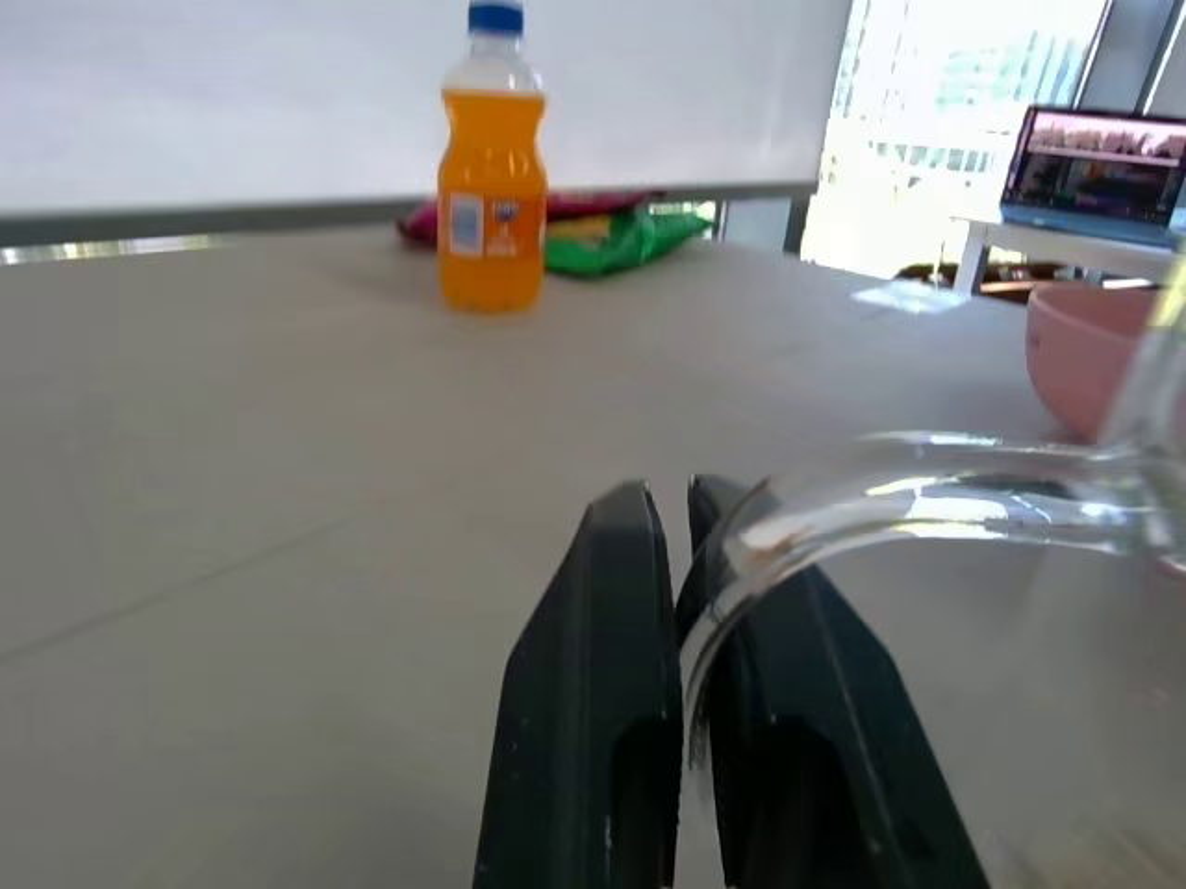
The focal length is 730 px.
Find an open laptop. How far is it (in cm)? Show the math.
Location: (1109, 165)
Opposite edges: (1088, 235), (1103, 112)
Size in pixels = sqrt((1103 - 1088)^2 + (235 - 112)^2) = 124 px
Physical size: about 20.2 cm
Distance = focal length * physical size / size in pixels = 730 * 20.2 / 124 = 118.9 cm
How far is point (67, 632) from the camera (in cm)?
16.7
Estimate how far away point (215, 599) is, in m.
0.182
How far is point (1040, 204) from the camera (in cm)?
122.6
